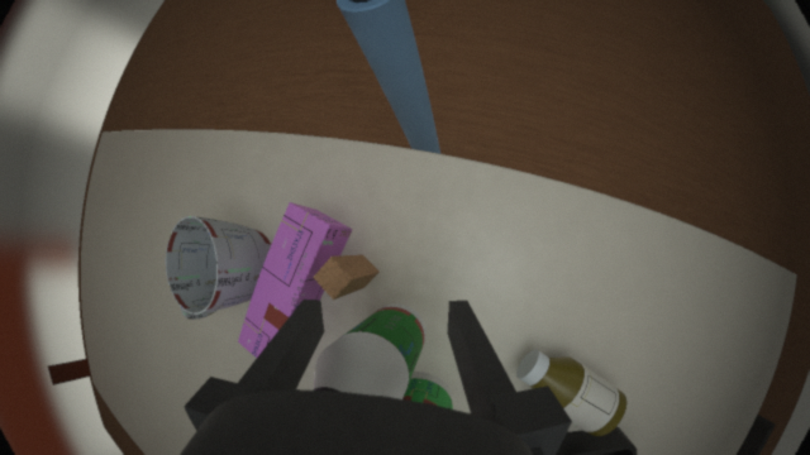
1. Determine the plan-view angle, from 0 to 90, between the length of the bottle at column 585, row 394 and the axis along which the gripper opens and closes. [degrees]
35 degrees.
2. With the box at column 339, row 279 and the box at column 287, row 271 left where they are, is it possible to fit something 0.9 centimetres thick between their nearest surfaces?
Yes.
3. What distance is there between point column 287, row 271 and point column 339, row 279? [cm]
6.3 centimetres.
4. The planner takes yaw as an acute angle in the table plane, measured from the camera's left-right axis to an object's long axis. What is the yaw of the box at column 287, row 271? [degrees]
63 degrees.
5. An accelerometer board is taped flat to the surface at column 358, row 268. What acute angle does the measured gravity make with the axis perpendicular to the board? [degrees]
90 degrees.
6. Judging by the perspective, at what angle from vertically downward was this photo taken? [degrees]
12 degrees.
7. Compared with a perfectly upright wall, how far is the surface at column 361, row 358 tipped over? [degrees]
25 degrees.
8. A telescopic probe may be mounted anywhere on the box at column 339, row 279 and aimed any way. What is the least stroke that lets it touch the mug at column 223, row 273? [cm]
8.4 centimetres.
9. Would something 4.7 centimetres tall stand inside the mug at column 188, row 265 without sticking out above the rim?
Yes.
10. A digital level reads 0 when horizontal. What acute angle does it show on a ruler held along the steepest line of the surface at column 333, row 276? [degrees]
0 degrees.
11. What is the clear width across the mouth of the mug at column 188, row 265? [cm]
8.9 centimetres.
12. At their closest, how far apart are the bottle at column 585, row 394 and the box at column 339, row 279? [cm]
15.9 centimetres.
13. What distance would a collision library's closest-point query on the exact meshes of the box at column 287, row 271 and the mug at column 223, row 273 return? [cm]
1.0 centimetres.
